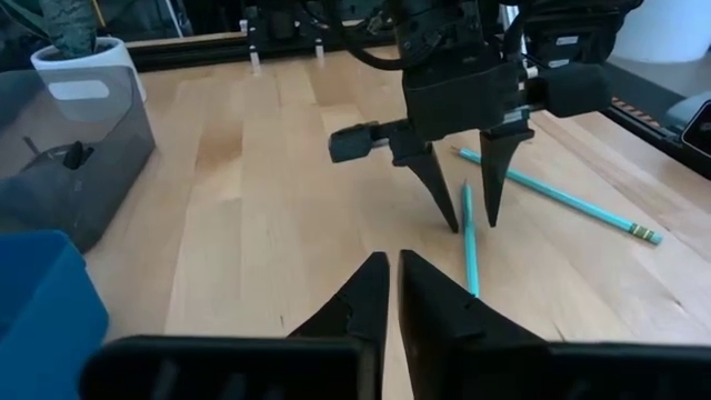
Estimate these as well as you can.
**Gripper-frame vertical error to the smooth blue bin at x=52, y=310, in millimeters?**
down 56 mm

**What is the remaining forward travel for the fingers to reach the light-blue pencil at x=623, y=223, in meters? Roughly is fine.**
about 0.16 m

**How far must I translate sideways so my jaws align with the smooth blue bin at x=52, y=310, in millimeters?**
left 164 mm

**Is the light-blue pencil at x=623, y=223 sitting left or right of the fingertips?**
right

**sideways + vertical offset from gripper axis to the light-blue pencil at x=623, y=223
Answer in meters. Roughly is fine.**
right 0.20 m, then down 0.06 m

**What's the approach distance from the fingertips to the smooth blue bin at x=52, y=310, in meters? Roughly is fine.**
about 0.05 m

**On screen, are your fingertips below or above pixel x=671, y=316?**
above

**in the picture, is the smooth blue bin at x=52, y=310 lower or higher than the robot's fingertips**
lower

